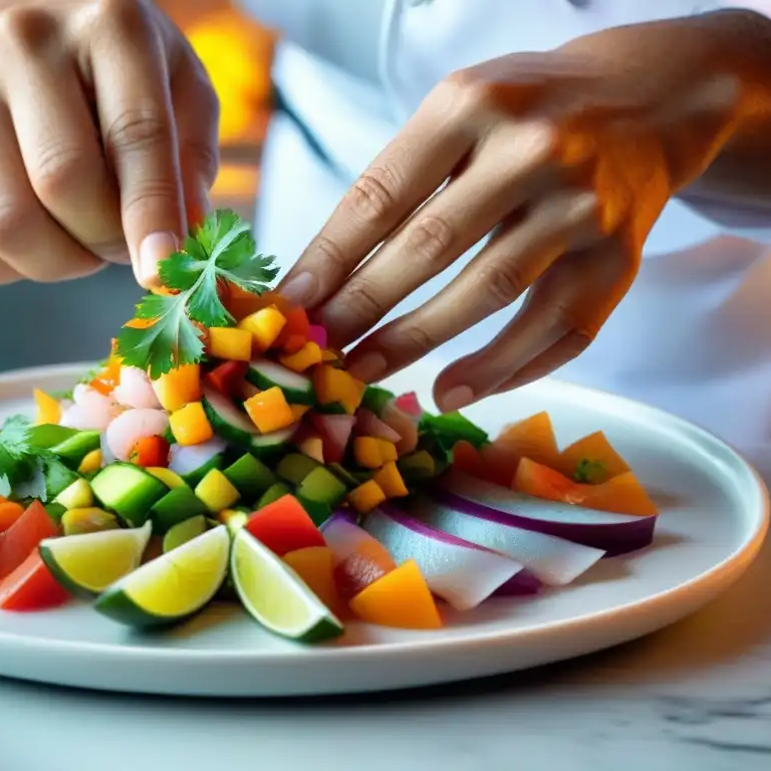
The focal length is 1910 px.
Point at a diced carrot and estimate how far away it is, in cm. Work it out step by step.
Pixel: (399, 600)
Edge pixels: (351, 599), (436, 602)
Span in the image = √((436 - 351)² + (602 - 599)²) = 85 px
Real span ≈ 2.4 cm
Distance = focal length × real span / span in the image = 1910 × 2.4 / 85 = 53.9 cm
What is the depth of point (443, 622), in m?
0.541
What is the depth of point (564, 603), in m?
0.551
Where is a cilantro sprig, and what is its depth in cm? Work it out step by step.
Pixel: (195, 293)
Edge pixels: (138, 365), (248, 225)
Span in the image = √((248 - 138)² + (365 - 225)²) = 178 px
Real span ≈ 5.5 cm
Distance = focal length × real span / span in the image = 1910 × 5.5 / 178 = 59.0 cm
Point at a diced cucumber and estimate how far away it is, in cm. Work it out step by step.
Pixel: (127, 491)
Edge pixels: (95, 477), (154, 503)
Span in the image = √((154 - 95)² + (503 - 477)²) = 64 px
Real span ≈ 1.9 cm
Distance = focal length × real span / span in the image = 1910 × 1.9 / 64 = 56.7 cm
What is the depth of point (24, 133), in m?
0.630
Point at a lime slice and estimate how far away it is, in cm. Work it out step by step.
Pixel: (170, 583)
Edge pixels: (109, 616), (229, 550)
Span in the image = √((229 - 109)² + (616 - 550)²) = 137 px
Real span ≈ 3.8 cm
Distance = focal length × real span / span in the image = 1910 × 3.8 / 137 = 53.0 cm
